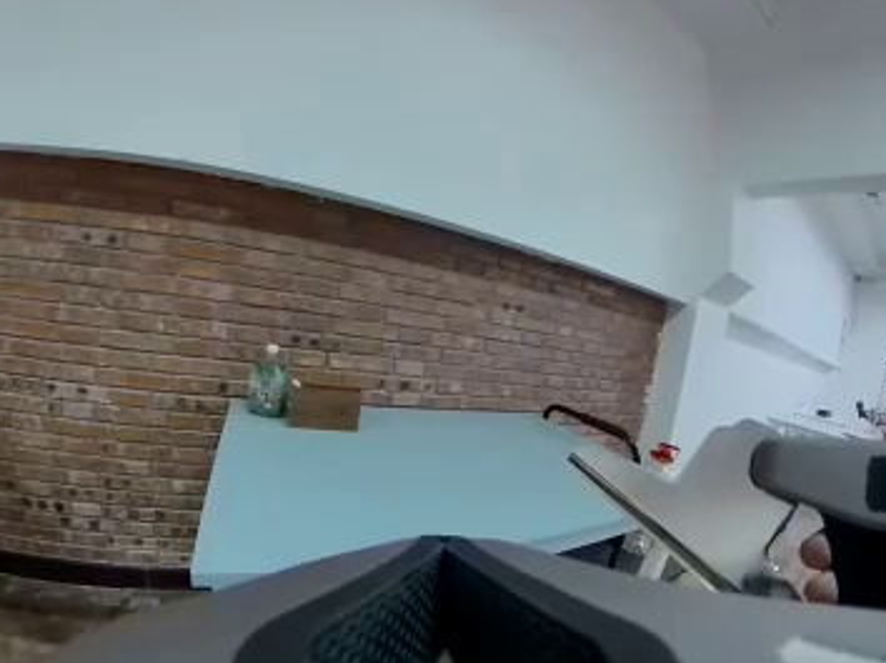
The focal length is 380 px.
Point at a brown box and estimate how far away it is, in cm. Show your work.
Pixel: (331, 409)
Endpoints: (289, 405), (359, 405)
Apparent size = 359 − 289 = 70 px
Physical size ≈ 18.7 cm
Distance from the camera = focal length × physical size ÷ apparent size = 380 × 18.7 ÷ 70 = 101.5 cm
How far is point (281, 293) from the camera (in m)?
1.122
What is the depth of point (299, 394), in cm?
95.2
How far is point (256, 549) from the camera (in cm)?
47.8
